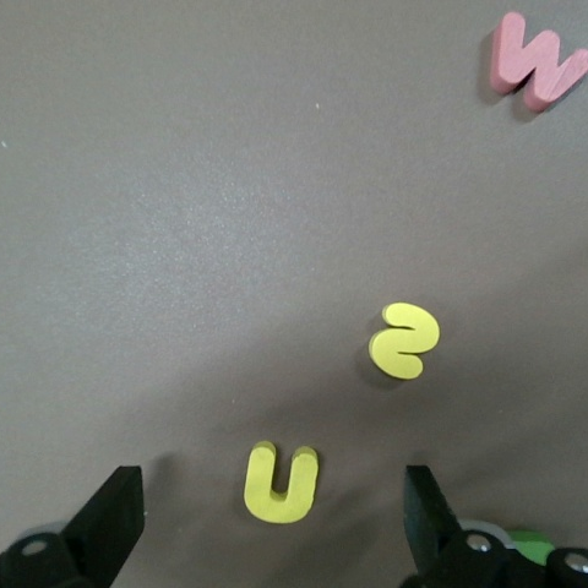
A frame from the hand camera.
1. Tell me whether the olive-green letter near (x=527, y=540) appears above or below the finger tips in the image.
Below
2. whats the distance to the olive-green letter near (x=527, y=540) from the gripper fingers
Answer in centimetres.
Roughly 9 centimetres
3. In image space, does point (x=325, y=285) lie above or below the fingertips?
Above
